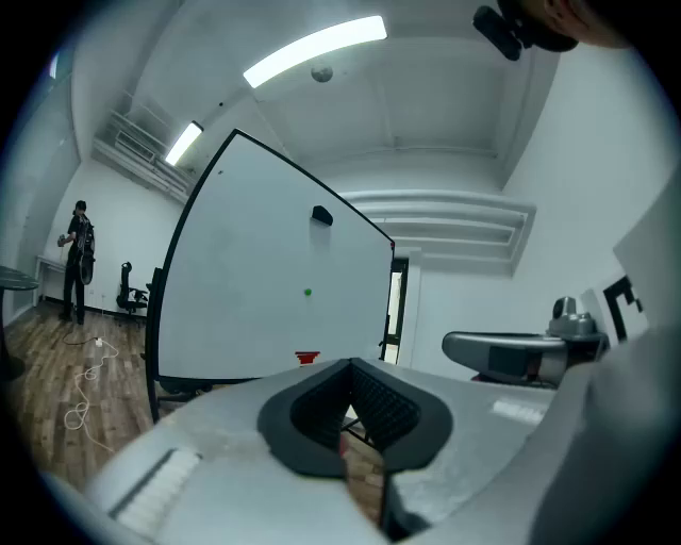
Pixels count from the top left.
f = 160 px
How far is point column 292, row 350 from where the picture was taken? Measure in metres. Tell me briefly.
From the viewpoint of this photo, point column 292, row 350 is 0.615 metres away.
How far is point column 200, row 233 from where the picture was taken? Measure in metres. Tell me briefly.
From the viewpoint of this photo, point column 200, row 233 is 0.403 metres away.
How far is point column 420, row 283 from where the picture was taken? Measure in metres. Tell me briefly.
From the viewpoint of this photo, point column 420, row 283 is 1.374 metres away.
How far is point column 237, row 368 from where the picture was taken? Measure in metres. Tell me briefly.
From the viewpoint of this photo, point column 237, row 368 is 0.458 metres away.
